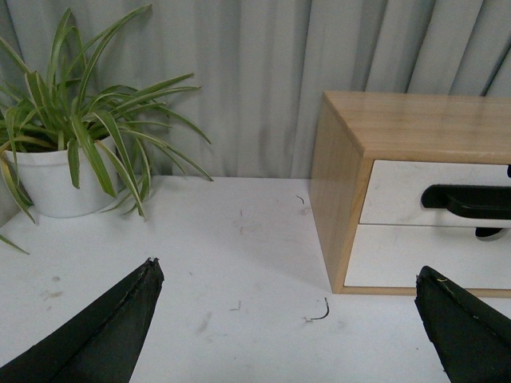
Q: Approach-axis distance from fingertips to the handle @ (x=471, y=200), please. Report lengths in millimetres.
A: around 202 mm
Q: Does reaching the handle @ (x=471, y=200) mean moving the hand left or right?
A: right
